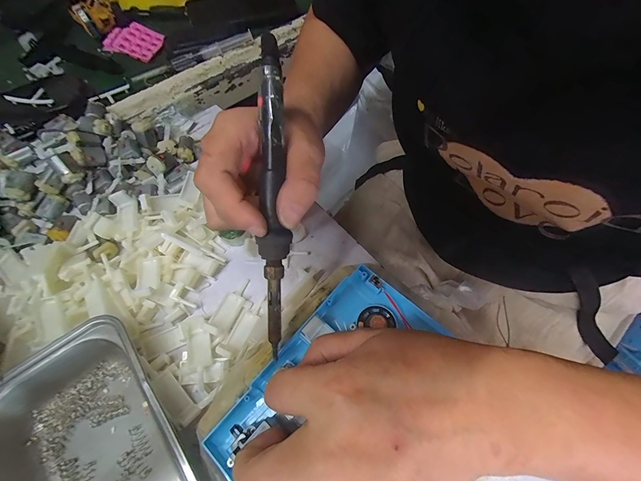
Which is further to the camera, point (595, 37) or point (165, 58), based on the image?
point (165, 58)

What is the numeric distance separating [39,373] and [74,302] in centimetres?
5.4

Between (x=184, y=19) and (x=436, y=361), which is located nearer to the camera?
(x=436, y=361)

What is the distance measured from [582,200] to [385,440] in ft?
0.529

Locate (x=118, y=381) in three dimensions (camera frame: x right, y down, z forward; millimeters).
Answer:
(-159, 111, 239)

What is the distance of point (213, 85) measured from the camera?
0.408 metres

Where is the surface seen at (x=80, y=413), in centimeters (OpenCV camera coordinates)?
(-18.1, 13.0, 22.7)

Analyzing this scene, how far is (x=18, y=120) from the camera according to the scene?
37.1 centimetres

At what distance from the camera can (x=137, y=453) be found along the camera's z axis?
21.6cm

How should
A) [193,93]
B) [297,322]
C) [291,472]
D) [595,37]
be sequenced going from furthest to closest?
[193,93] → [297,322] → [595,37] → [291,472]

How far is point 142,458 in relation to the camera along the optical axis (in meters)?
0.214

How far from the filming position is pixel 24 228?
29.3 centimetres

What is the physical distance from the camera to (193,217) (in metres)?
0.317

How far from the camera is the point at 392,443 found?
12.9 cm

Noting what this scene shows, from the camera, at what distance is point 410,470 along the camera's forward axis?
0.128 metres

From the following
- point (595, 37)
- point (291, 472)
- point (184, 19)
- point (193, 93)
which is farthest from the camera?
point (184, 19)

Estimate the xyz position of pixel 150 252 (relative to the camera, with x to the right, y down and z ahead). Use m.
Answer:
(-0.154, 0.011, 0.275)

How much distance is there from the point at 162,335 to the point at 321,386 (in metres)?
0.176

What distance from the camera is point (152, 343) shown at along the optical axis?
25.3 cm

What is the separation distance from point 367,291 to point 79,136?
1.100 ft

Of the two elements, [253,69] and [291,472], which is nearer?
[291,472]

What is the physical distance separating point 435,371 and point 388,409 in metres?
0.030
